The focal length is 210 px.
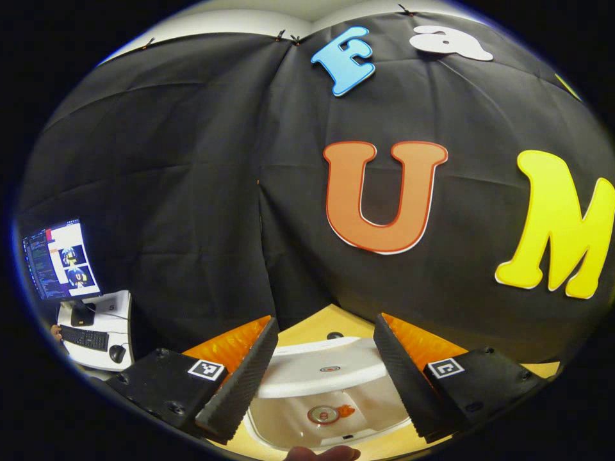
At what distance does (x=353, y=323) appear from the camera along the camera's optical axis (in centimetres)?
59.0

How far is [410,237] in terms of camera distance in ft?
1.296

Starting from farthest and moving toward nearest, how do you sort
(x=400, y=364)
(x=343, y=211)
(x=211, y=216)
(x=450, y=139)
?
(x=211, y=216) > (x=343, y=211) > (x=450, y=139) > (x=400, y=364)

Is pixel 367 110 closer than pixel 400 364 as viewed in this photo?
No

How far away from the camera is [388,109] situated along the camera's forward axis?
1.229 ft

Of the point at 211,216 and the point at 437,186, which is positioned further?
the point at 211,216

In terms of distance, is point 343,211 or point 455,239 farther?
point 343,211

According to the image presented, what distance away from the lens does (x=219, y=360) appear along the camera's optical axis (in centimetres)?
7.7

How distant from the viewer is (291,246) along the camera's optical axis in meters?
0.711

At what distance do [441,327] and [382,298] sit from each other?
0.183 meters

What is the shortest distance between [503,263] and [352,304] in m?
0.443

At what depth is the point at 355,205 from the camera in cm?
48.6

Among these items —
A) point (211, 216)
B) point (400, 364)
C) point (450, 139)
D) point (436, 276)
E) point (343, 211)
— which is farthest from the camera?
point (211, 216)

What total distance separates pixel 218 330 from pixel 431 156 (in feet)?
3.443

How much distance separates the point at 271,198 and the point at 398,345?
0.656m

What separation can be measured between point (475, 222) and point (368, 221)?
243 millimetres

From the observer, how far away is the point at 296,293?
76.4 cm

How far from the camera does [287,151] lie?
602mm

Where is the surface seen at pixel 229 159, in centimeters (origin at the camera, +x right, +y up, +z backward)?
(-27.3, 27.5, -63.4)

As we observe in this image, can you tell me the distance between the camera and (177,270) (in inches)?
25.91

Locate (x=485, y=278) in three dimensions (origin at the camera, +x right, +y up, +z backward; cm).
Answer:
(34.6, -10.6, -28.0)

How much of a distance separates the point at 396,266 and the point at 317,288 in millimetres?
334

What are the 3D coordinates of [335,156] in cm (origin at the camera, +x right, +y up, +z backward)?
(6.9, 22.1, -50.3)
